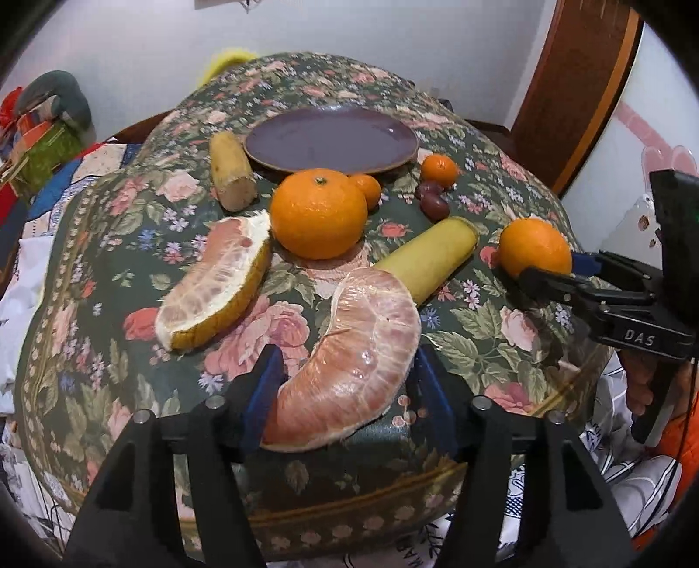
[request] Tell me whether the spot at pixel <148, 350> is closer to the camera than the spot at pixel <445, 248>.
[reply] Yes
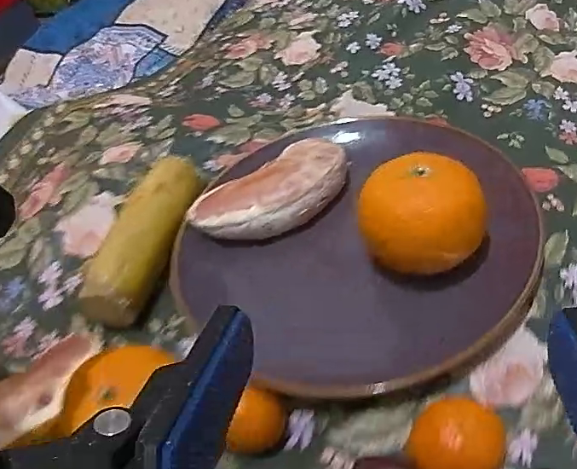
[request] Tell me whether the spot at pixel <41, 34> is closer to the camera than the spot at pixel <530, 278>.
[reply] No
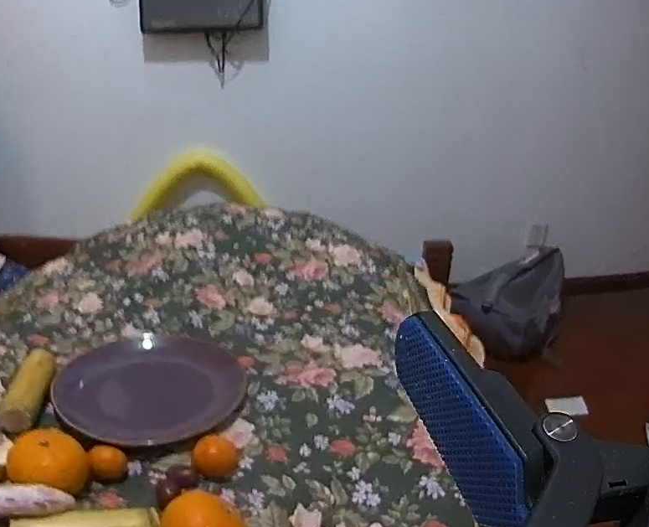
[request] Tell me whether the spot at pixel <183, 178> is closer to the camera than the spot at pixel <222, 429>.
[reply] No
